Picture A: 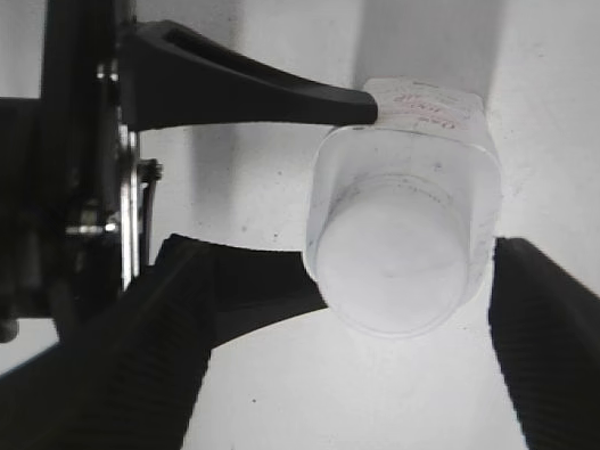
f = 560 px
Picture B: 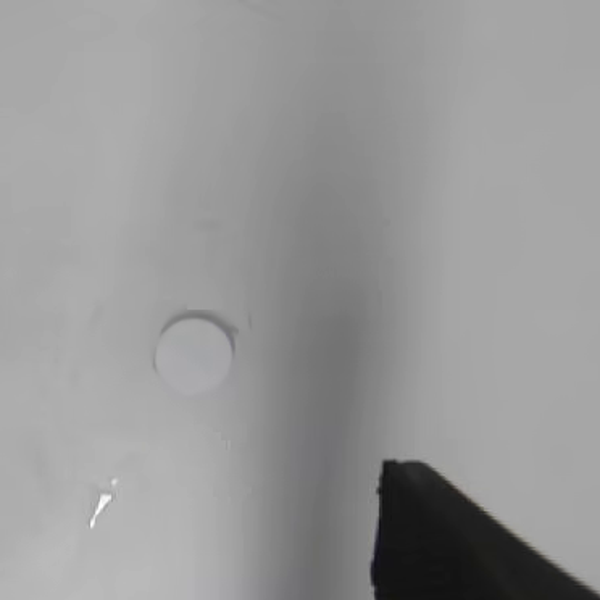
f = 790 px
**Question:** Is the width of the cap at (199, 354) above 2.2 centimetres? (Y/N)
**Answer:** Y.

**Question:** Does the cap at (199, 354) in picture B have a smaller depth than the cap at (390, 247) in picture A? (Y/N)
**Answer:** N.

